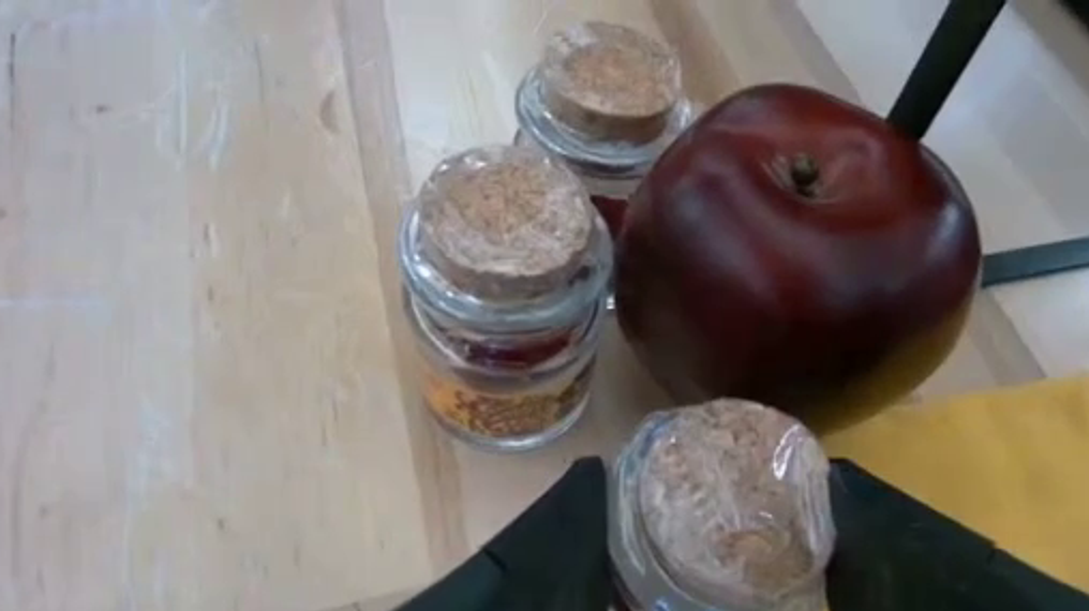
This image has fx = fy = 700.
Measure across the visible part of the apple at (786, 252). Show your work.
Actual size ≈ 6.5 cm
Edges: (620, 221), (973, 288)
Size in the image = √((973 − 620)² + (288 − 221)²) = 359 px
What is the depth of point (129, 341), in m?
0.159
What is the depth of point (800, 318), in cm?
11.5
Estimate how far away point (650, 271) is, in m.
0.129
